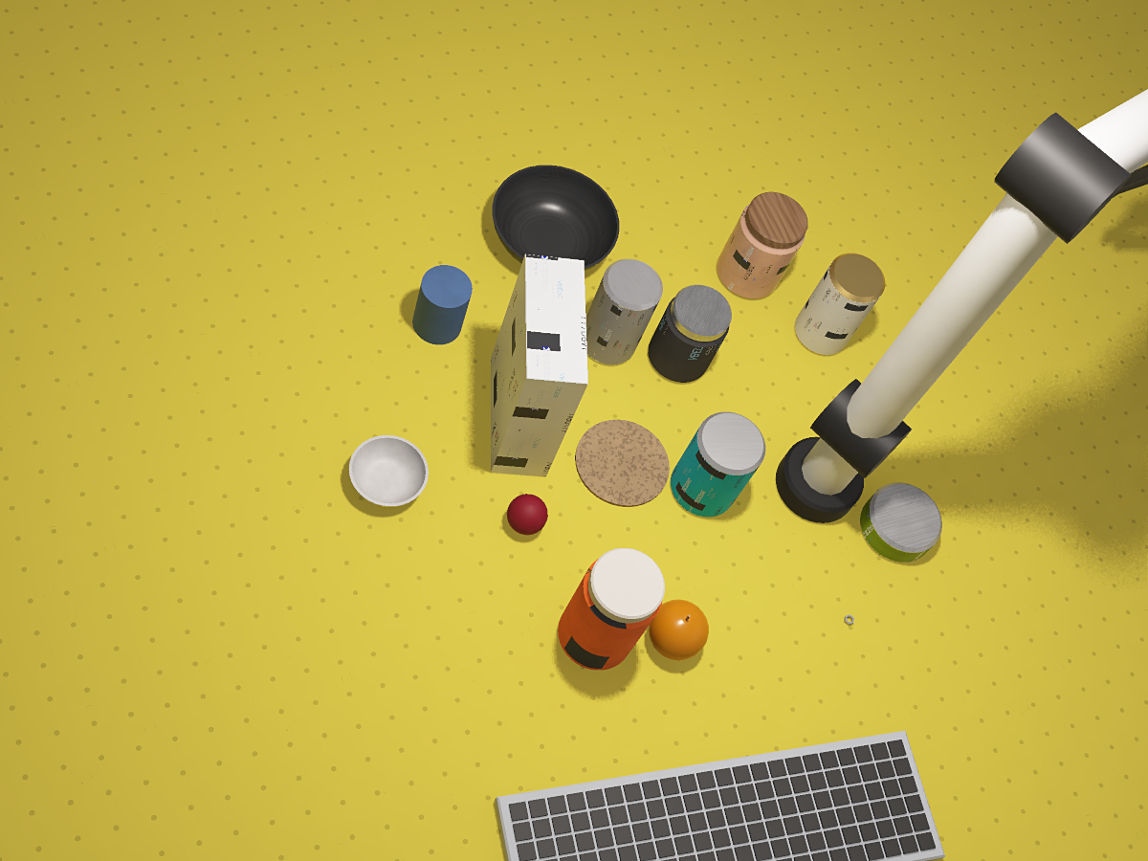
Of the jar at (611, 608) and the can at (900, 522), the one farther from the camera is the can.
The image puts the spot at pixel (993, 575) at a depth of 1.68 m.
Checking the box at (538, 365) against the spot at pixel (587, 292), the one with less depth is the box at (538, 365).
The distance separating the box at (538, 365) and the jar at (611, 608) is roughly 0.24 m.
The range from the camera to the spot at pixel (1144, 140) is 1.25 m.
The z-distance from the camera to the spot at pixel (608, 561) is 1.42 m.
Between the spot at pixel (34, 175) and the spot at pixel (140, 848), the one that lies farther from the camera is the spot at pixel (34, 175).
